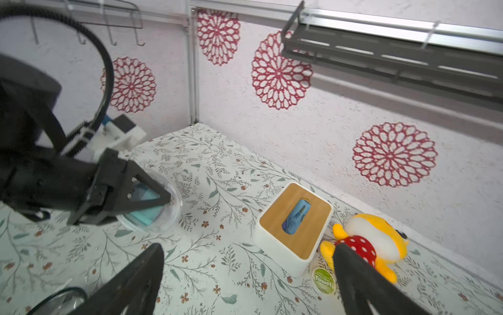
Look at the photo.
By how much, and which way, is the round green puck off to the side of the gripper? -> Around 146 millimeters right.
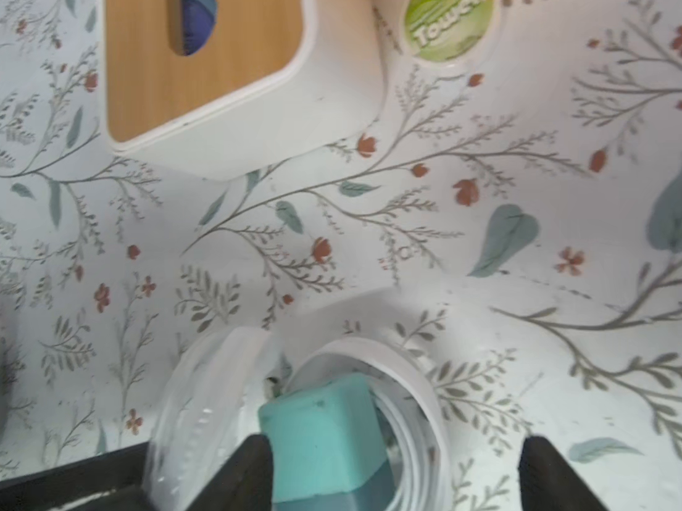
By how much, and which way, is the teal adapter off to the side of the gripper? -> Around 21 millimeters left.
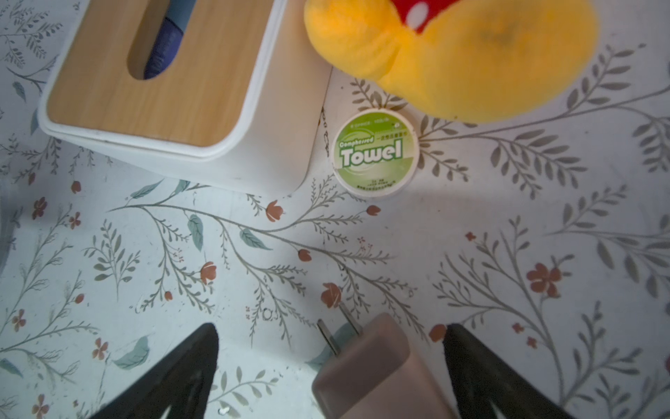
By how much, and which way, is the pale pink plug adapter off to the side of the gripper? -> Around 16 millimeters right.
